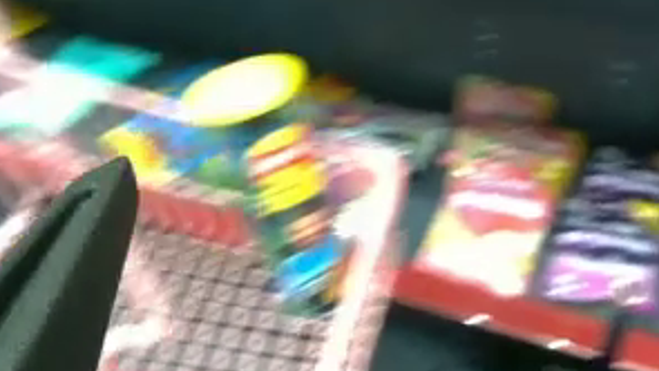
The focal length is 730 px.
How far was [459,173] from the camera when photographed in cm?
81.4

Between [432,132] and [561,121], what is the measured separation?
169 millimetres

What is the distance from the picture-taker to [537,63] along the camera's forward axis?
0.884 meters

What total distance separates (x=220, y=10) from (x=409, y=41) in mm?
274

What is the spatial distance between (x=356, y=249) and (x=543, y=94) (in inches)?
17.70

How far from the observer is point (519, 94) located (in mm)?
914

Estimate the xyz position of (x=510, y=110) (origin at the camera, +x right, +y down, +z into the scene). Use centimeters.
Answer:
(23.5, -9.4, 92.1)

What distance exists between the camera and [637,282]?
708 mm

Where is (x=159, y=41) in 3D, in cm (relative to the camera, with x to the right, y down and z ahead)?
(-24.8, -21.2, 110.7)

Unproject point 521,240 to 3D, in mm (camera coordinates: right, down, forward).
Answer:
(206, 60, 753)

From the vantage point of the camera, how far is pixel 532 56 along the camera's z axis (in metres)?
0.880

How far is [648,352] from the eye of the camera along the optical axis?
68.7cm

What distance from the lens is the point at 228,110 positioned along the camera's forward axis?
1.584 ft

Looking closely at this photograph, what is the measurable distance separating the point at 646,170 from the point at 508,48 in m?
0.221

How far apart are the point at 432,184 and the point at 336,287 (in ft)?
1.016

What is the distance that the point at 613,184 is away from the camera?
812mm

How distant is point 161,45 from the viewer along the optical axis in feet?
3.636
